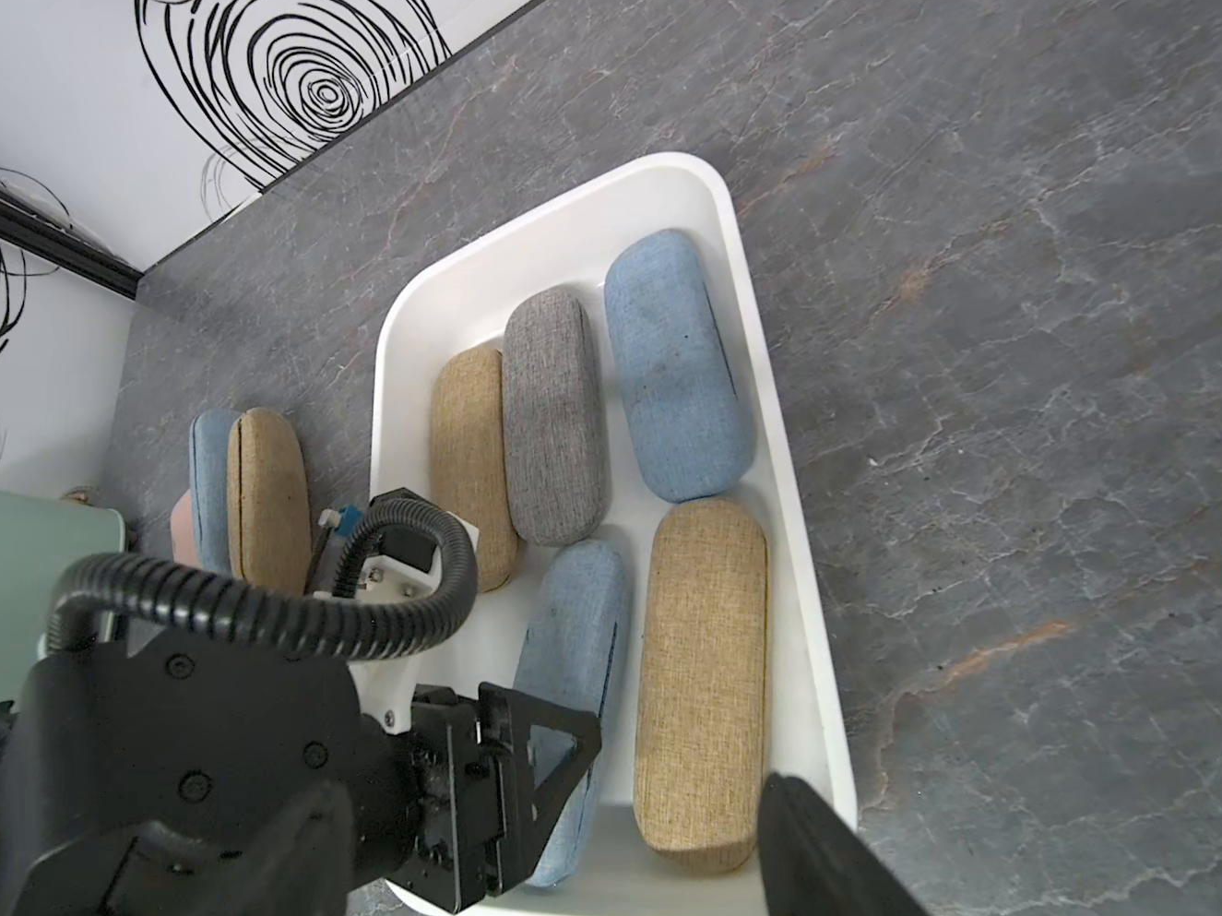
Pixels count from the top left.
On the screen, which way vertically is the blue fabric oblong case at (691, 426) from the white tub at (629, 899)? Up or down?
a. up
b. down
a. up
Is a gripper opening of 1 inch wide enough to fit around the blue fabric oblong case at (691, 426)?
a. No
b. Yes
a. No
